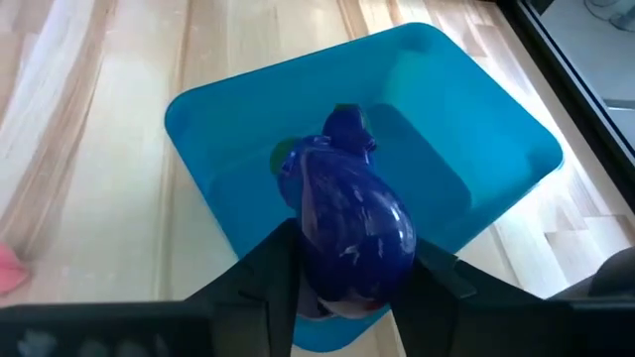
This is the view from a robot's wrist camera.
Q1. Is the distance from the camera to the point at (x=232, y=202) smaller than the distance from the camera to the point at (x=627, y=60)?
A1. yes

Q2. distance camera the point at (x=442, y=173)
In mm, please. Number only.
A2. 238

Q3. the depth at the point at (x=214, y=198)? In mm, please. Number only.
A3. 194

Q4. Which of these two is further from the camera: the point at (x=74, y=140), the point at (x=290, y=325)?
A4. point at (x=74, y=140)

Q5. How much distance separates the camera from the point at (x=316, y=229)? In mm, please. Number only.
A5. 80

